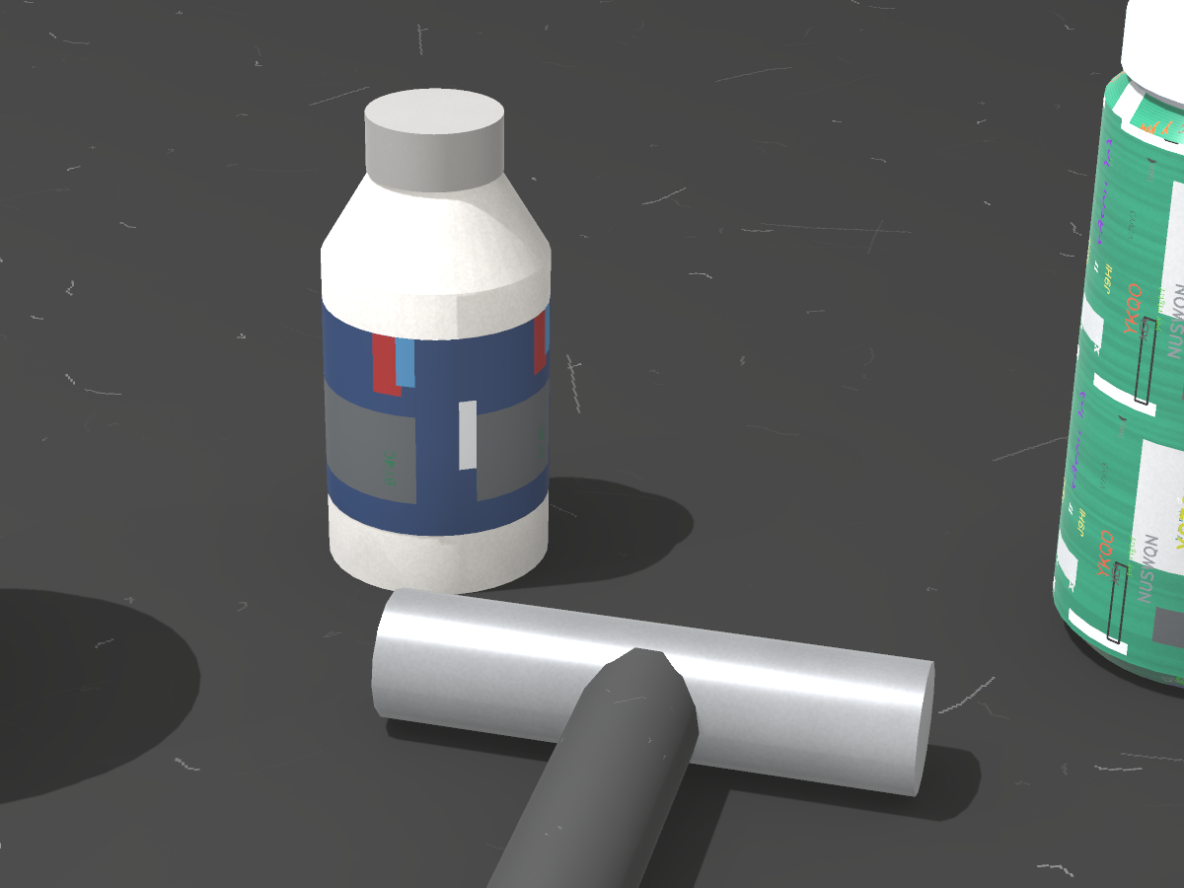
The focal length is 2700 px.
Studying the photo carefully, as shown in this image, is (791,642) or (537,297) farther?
(537,297)

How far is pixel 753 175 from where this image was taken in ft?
2.78

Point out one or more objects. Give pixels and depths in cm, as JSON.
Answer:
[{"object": "hammer", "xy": [641, 717], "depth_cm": 51.3}]

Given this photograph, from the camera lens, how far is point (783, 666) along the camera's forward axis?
529mm

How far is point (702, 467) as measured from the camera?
0.66 metres

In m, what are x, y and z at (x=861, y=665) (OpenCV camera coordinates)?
(0.053, 0.043, 0.528)

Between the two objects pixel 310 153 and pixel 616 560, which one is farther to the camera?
pixel 310 153

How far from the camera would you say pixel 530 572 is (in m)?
0.61

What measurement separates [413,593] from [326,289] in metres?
0.08

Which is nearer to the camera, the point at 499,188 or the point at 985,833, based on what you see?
the point at 985,833

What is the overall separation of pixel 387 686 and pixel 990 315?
271 millimetres

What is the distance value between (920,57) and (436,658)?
47.8cm

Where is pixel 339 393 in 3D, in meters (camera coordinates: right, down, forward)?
(-0.055, -0.011, 0.594)

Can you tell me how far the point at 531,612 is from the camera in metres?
0.55

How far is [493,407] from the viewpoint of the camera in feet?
1.93

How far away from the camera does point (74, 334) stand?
729 millimetres

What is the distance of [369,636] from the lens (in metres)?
0.59

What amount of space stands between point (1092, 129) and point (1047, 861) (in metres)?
0.43
